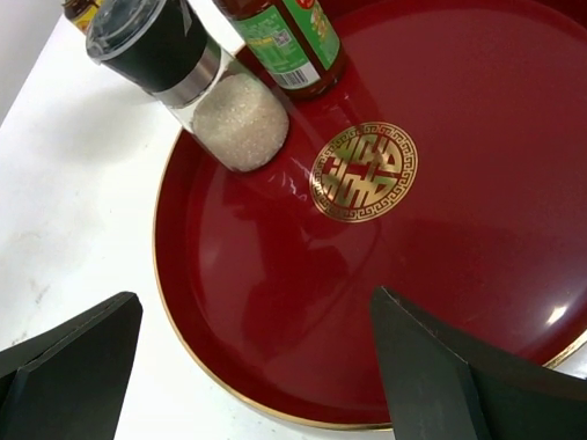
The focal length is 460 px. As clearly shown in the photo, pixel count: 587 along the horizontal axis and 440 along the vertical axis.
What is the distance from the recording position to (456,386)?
0.081m

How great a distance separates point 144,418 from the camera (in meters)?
0.293

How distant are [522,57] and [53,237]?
0.416 metres

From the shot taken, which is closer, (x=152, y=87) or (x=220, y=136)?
(x=152, y=87)

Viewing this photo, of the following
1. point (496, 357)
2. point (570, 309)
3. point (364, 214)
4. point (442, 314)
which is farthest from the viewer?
point (364, 214)

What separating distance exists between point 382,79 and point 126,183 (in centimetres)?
24.1

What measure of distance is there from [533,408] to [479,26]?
0.932 ft

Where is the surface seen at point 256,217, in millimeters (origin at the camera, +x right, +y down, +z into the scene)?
(-26, -2, 313)

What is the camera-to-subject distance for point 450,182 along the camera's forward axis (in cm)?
25.5

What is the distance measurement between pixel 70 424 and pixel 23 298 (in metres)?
0.390

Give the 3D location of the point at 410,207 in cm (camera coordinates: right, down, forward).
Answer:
(6.6, -0.7, 26.1)

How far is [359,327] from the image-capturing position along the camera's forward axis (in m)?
0.246

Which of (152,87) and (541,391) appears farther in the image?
(152,87)

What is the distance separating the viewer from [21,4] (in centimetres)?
67.6

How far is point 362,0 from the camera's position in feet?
1.117

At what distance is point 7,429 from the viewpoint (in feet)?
0.230

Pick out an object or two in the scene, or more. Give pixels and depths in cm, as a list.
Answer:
- green-capped bottle (273,11): 26.8 cm

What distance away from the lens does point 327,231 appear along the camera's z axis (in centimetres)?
28.1
